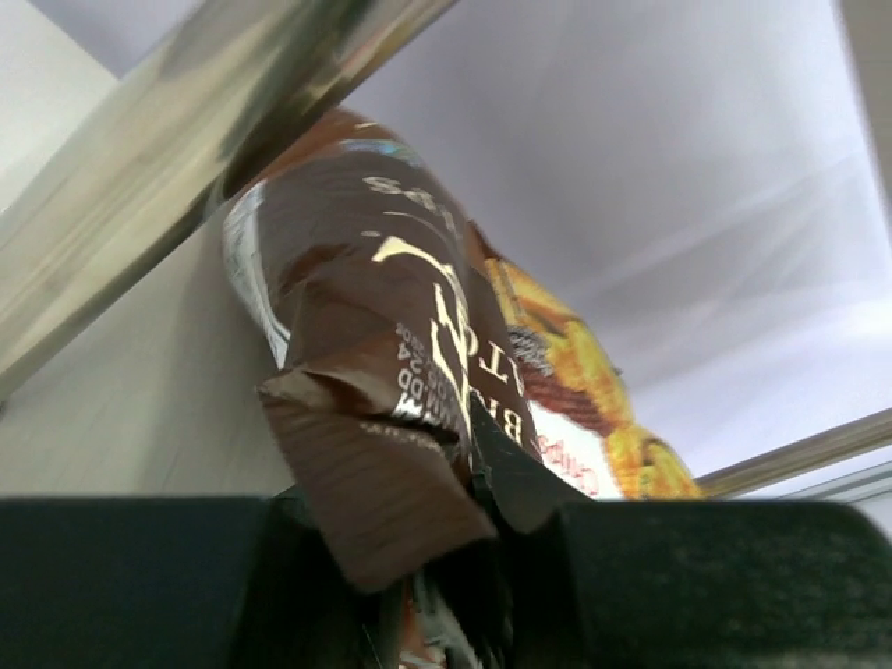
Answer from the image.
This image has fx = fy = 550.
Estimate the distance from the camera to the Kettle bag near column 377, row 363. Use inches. about 3.3in
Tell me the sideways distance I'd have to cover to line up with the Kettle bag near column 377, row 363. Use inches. left 0.3in
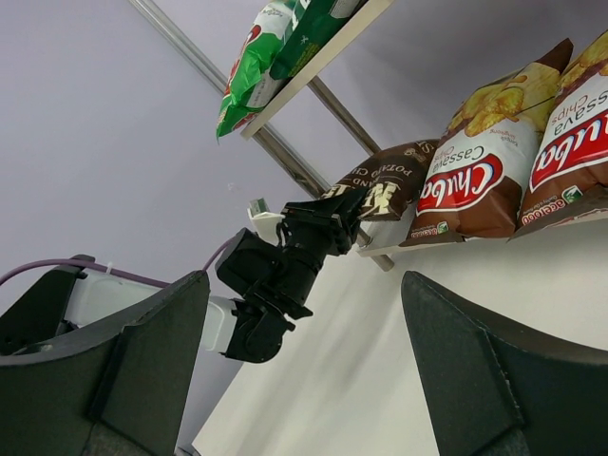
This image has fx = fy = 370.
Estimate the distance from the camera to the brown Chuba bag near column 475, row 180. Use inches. about 16.4in
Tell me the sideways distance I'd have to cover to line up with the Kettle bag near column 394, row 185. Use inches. right 4.8in
